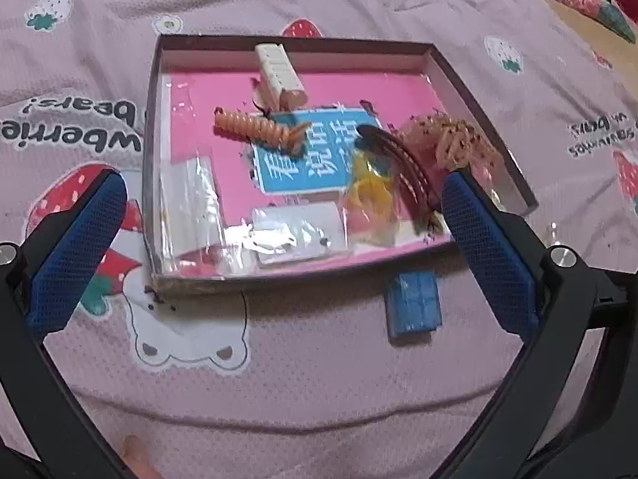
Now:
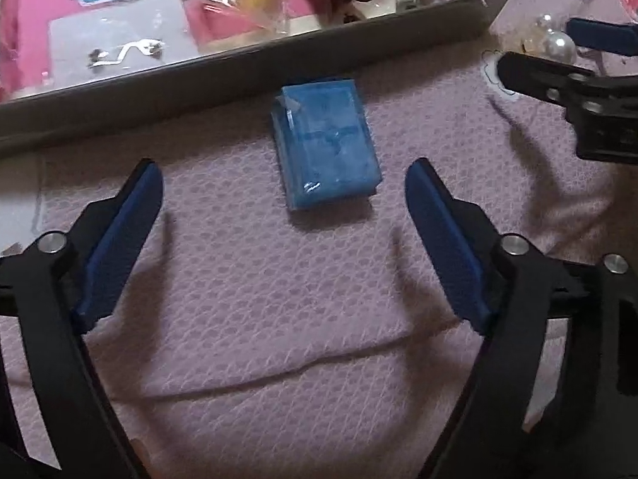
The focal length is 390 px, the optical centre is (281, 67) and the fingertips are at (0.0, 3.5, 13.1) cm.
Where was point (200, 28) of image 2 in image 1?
[348, 228]
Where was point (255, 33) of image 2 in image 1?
[379, 234]
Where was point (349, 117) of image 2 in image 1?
[431, 292]
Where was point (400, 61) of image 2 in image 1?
[457, 253]
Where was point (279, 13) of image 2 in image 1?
[394, 222]
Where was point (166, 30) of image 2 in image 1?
[329, 228]
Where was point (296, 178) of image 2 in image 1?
[400, 322]
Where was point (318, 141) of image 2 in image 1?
[414, 304]
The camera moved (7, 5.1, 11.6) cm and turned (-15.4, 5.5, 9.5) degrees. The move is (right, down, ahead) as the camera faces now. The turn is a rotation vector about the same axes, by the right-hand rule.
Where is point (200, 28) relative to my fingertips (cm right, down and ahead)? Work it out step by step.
Same point in image 1: (348, 228)
Lens distortion: too large to triangulate
Estimated depth ≈ 16.8 cm
Right of the camera = (x - centre x) * depth / focal length = (200 - 281) * 16.8 / 390 = -3.5 cm
Down from the camera = (y - centre y) * depth / focal length = (28 - 67) * 16.8 / 390 = -1.7 cm
From the fingertips = (right, down, depth) - fingertips = (-3.5, -1.7, 16.8) - (0.0, 3.5, 13.1) = (-3.5, -5.2, 3.7) cm
Would the fingertips close on that exact spot? no
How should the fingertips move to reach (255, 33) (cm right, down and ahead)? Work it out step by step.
Same point in image 1: (379, 234)
Lens distortion: too large to triangulate
Estimated depth ≈ 16.9 cm
Right of the camera = (x - centre x) * depth / focal length = (255 - 281) * 16.9 / 390 = -1.1 cm
Down from the camera = (y - centre y) * depth / focal length = (33 - 67) * 16.9 / 390 = -1.5 cm
From the fingertips = (right, down, depth) - fingertips = (-1.1, -1.5, 16.9) - (0.0, 3.5, 13.1) = (-1.1, -5.0, 3.8) cm
Would the fingertips close on that exact spot? no
